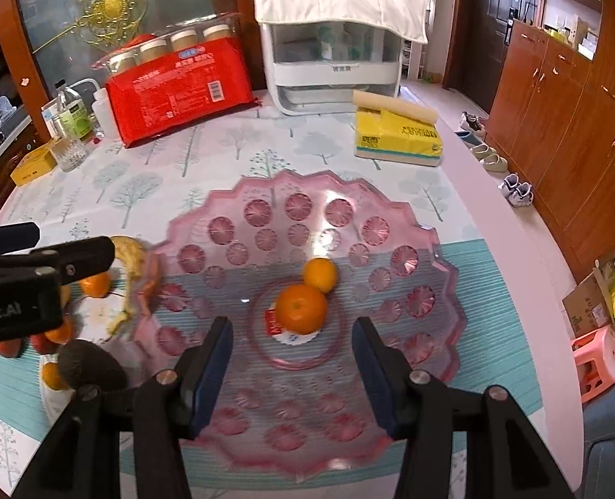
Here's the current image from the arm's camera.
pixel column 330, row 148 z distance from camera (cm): 43.3
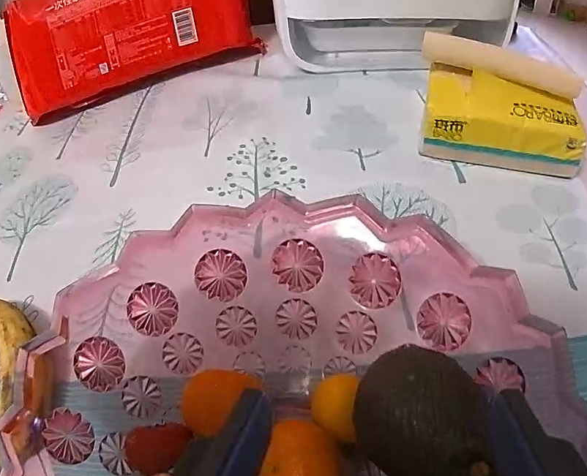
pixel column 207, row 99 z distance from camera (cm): 45.7
